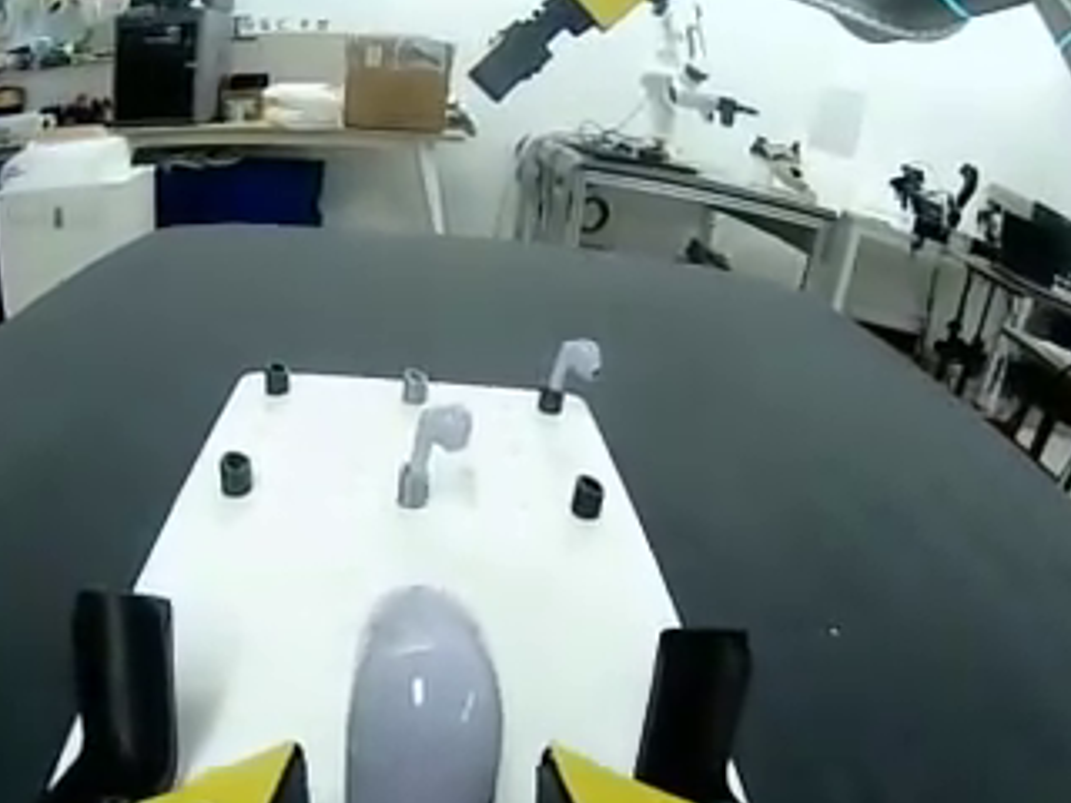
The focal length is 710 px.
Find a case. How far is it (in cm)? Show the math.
Pixel: (426, 717)
Edge pixels: (347, 749), (501, 760)
Span in pixels = √((501 - 347)² + (760 - 749)²) = 154 px
Real span ≈ 2.3 cm
Depth = focal length × real span / span in pixels = 710 × 2.3 / 154 = 10.6 cm
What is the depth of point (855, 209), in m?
2.456
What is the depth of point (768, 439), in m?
0.334
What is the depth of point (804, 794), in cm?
15.5
